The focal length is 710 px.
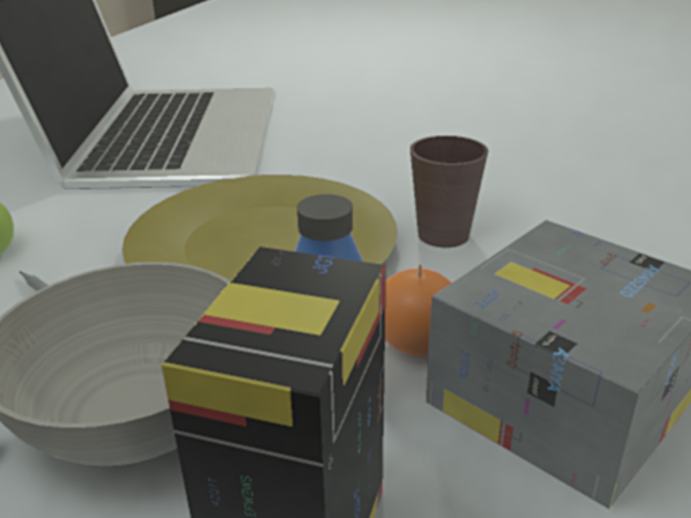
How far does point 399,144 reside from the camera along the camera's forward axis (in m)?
0.847

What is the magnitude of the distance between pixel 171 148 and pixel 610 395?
598 mm

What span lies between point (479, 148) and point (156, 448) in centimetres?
38.0

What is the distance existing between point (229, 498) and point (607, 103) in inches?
33.02

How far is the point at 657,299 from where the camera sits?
0.411 metres

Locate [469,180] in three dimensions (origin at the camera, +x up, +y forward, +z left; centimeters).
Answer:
(6.6, 59.5, -10.4)

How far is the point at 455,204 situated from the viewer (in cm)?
60.5

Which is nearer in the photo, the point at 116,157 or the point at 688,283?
the point at 688,283

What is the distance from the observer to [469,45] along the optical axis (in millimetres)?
1233

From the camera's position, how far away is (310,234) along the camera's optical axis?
1.224 feet

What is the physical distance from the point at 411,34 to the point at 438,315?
993 mm

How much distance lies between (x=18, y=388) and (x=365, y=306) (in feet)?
0.839

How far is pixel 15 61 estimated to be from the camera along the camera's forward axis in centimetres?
70.1

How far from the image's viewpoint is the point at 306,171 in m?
0.783

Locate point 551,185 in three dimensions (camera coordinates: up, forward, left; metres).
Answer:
(0.076, 0.740, -0.214)

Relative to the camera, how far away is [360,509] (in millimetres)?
343

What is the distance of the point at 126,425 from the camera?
35.7 cm

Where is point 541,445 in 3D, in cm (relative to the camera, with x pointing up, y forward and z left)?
(-10.6, 40.2, -11.1)

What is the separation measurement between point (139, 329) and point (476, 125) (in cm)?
55.2
